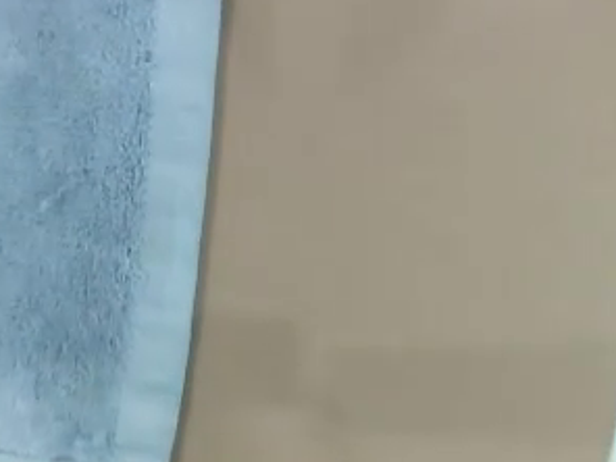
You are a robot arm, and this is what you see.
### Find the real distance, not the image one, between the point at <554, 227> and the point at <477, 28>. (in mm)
65

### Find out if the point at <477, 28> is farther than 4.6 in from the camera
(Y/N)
Y.

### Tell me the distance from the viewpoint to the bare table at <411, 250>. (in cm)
22.6

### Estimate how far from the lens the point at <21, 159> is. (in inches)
8.4

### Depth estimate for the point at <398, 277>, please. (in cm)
22.7

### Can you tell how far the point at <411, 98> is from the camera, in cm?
22.0

